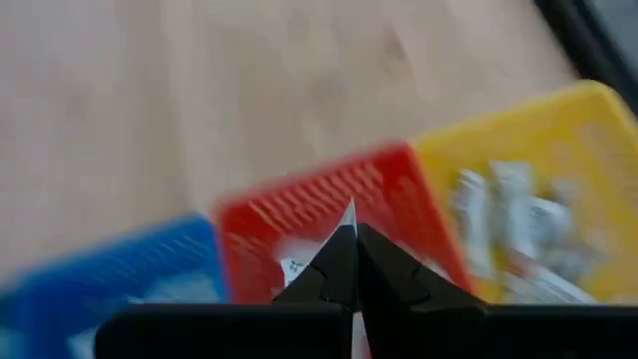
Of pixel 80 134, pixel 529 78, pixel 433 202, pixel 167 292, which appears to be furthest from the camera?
pixel 80 134

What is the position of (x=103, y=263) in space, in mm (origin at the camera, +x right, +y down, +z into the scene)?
(-122, 46, 180)

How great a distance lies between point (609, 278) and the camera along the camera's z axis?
18.8 cm

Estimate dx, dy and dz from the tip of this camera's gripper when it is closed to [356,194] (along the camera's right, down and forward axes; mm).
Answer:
(12, -11, 95)

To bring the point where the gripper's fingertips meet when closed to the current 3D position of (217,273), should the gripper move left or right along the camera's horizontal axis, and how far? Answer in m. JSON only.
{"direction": "left", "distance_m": 0.062}

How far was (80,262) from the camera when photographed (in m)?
0.172

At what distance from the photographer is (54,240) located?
23.6cm

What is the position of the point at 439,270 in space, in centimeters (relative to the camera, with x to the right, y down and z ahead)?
(6.0, 4.5, 16.3)

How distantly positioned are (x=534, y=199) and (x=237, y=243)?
0.604 ft

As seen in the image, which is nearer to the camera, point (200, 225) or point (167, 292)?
point (200, 225)

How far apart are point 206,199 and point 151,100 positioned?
0.337 feet

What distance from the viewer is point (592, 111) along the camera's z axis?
178 mm

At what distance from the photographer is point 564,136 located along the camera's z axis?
0.197 metres

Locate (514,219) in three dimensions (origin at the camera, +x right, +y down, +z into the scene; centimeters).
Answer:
(11.8, 2.3, 19.4)

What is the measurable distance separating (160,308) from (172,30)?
12.23 inches

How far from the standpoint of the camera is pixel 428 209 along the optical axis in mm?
166

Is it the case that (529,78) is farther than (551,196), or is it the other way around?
(529,78)

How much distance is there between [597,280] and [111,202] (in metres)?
0.328

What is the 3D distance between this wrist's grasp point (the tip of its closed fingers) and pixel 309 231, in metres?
0.112

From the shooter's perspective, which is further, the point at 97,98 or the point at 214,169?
the point at 97,98

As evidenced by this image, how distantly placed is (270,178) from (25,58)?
0.260 meters

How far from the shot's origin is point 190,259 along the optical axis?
20.9 centimetres

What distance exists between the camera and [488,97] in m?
0.238

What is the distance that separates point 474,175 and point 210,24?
24.8 centimetres

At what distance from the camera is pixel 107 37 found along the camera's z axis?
0.288 metres

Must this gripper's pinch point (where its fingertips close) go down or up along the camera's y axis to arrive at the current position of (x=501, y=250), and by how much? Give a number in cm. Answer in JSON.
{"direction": "down", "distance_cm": 2.4}

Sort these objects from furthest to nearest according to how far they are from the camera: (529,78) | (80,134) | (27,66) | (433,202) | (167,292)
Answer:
(27,66) → (80,134) → (529,78) → (167,292) → (433,202)
